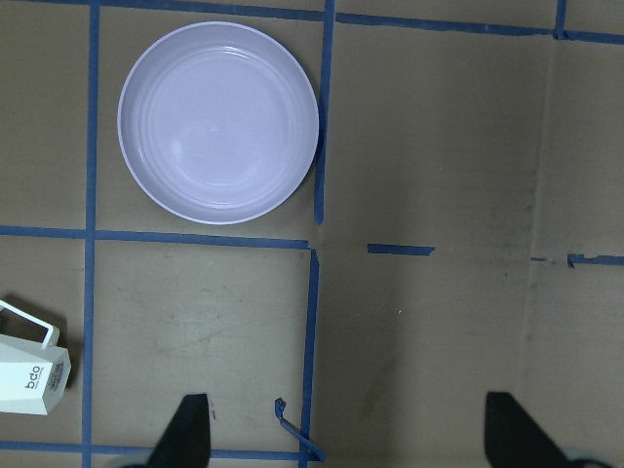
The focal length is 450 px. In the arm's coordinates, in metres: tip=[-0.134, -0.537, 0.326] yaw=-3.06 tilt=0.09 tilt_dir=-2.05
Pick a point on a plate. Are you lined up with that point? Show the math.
Plate: pixel (217, 116)
Going straight down, the gripper lands at: (315, 279)
Error right in the image ~ -0.095 m
Error up in the image ~ 0.168 m
Image right, in the arm's axes = (cos(yaw), sin(yaw)) = (cos(-3.06), sin(-3.06)) = (-0.997, -0.082)
Image up, in the arm's axes = (-sin(yaw), cos(yaw)) = (0.082, -0.997)
Move = error right * image right + error up * image up = -0.095 * (-0.997, -0.082) + 0.168 * (0.082, -0.997) = (0.108, -0.160) m
Target = tip + move = (-0.134, -0.537) + (0.108, -0.160) = (-0.026, -0.697) m
Length of the move = sqrt(0.108**2 + (-0.160)**2) = 0.193 m
Lined up (within 0.02 m)? 0.193 >= 0.02, so no
